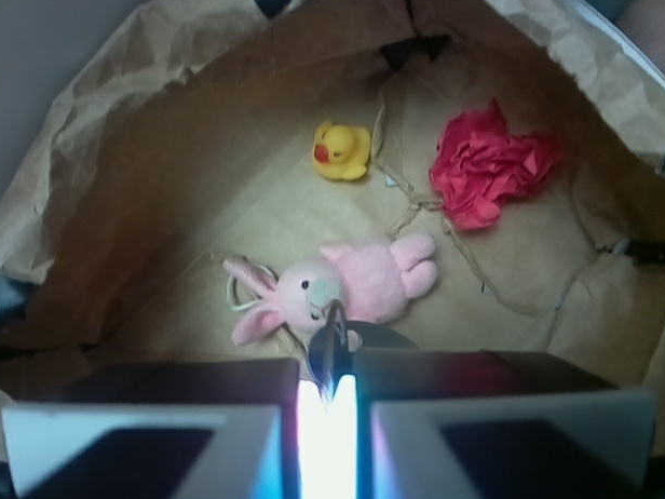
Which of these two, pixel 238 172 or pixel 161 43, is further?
pixel 238 172

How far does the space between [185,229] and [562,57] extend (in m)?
0.186

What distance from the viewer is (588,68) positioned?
90 millimetres

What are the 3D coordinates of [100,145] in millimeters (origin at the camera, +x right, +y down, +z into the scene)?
(-82, -37, 119)

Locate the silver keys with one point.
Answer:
[330, 340]

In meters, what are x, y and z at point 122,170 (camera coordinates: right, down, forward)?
(-0.094, -0.036, 0.153)

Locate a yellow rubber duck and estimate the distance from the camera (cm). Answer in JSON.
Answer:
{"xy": [341, 151], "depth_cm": 18.2}

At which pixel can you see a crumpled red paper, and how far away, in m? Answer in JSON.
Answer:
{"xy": [489, 172], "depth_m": 0.169}

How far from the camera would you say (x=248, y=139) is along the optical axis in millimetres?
199

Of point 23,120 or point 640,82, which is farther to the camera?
point 23,120

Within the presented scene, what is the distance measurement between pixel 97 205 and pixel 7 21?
7.7 centimetres

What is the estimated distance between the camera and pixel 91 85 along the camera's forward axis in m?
0.115

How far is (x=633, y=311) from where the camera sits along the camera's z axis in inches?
6.09

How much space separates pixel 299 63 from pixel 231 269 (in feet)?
0.347

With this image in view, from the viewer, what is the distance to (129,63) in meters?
0.119

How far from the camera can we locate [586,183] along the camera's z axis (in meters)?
0.177

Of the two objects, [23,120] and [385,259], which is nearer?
[23,120]

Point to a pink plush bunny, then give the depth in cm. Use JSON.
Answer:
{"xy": [352, 287], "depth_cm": 16.8}

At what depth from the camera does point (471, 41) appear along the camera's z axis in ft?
0.515

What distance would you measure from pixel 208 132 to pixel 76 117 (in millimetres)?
76

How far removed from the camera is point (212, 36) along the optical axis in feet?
0.383
